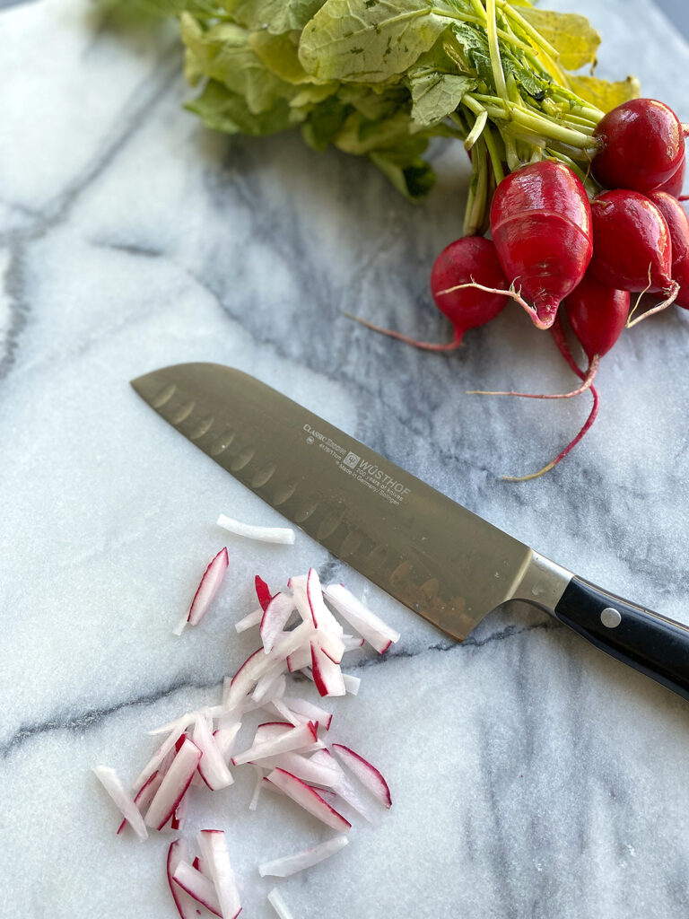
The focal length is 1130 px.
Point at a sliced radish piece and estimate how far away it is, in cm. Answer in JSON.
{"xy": [174, 785], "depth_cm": 32.0}
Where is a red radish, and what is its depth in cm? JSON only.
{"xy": [542, 235], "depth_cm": 34.3}
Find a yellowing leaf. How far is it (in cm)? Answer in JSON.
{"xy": [566, 36], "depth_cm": 38.3}
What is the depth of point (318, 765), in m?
0.325
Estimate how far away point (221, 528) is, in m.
0.362
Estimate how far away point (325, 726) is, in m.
0.332
